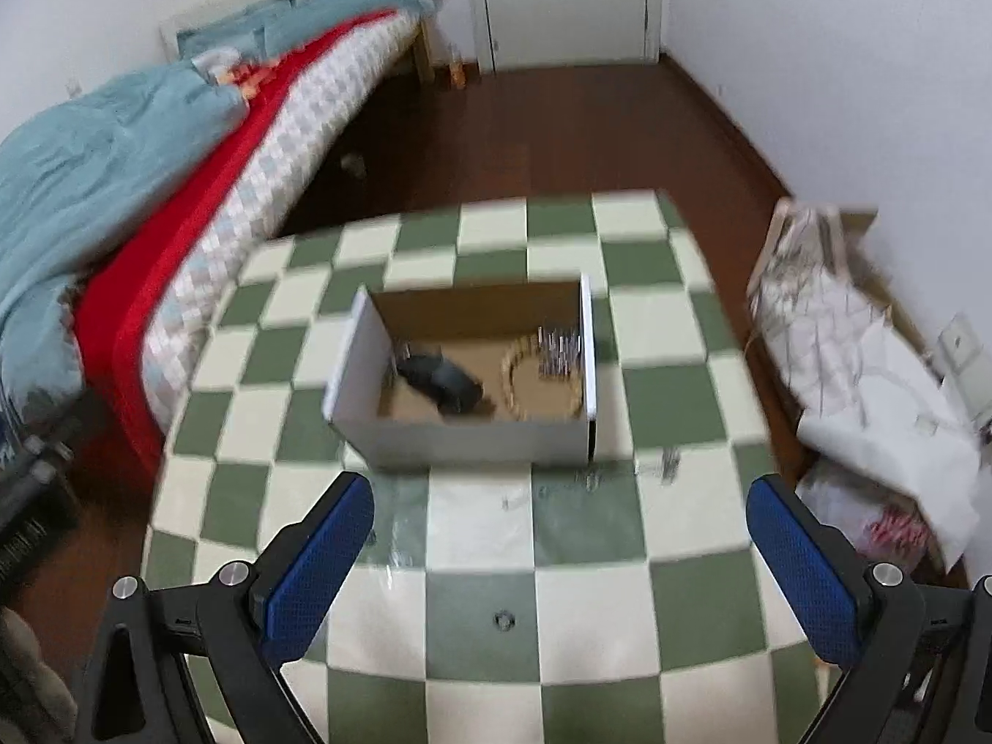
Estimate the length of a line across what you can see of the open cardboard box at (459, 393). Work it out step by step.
Physical span ≈ 13.6 cm
Edge pixels: (458, 287), (460, 463)
Span in the image = √((460 - 458)² + (463 - 287)²) = 176 px
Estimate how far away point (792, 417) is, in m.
0.749
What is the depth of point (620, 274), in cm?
43.8
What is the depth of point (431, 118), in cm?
168.1
